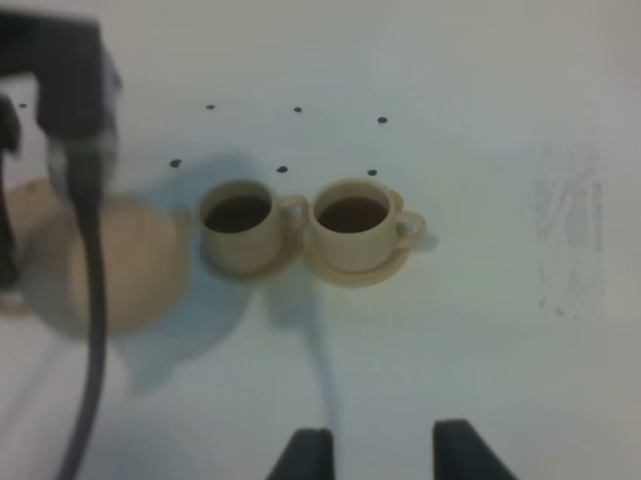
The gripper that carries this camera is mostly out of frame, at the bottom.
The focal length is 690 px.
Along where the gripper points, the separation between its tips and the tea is 12.1 in.
